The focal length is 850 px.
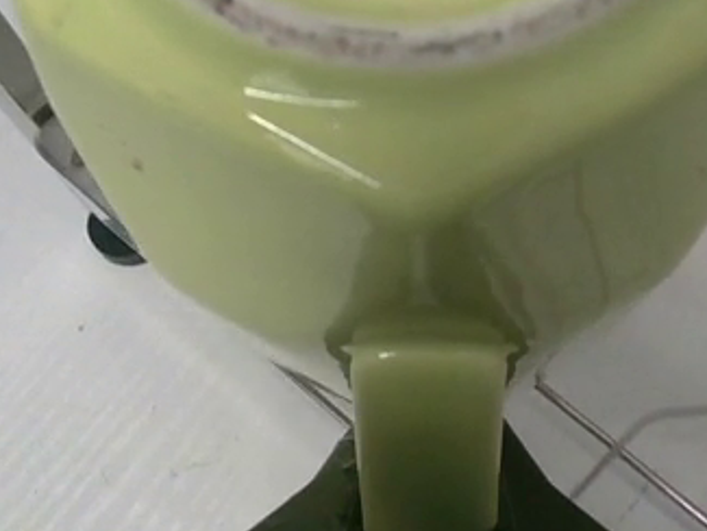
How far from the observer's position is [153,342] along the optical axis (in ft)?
0.829

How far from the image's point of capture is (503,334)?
7.3 cm

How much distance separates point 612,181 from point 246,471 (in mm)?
191

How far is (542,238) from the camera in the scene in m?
0.062

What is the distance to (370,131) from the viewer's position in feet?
0.183

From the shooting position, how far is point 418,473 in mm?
85

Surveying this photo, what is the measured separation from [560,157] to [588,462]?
18.3 cm

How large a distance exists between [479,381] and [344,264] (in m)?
0.020

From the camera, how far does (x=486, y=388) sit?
0.077m

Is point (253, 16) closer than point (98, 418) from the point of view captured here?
Yes

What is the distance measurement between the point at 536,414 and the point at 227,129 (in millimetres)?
187

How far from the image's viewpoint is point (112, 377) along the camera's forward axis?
0.250 meters

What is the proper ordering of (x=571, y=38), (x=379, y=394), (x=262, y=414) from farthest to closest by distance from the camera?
1. (x=262, y=414)
2. (x=379, y=394)
3. (x=571, y=38)

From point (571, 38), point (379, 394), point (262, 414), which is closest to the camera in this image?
point (571, 38)

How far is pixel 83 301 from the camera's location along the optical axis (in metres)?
0.261

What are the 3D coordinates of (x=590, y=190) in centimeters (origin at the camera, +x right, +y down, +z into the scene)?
(1.7, -0.5, 6.0)

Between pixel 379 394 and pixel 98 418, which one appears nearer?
pixel 379 394

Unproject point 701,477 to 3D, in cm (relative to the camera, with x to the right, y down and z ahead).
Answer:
(9.4, 5.7, 21.6)

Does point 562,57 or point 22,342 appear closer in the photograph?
point 562,57

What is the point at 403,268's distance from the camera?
6.2 cm

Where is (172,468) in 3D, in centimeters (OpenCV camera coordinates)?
(-5.0, 5.7, 23.7)

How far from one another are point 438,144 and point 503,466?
6.8 cm
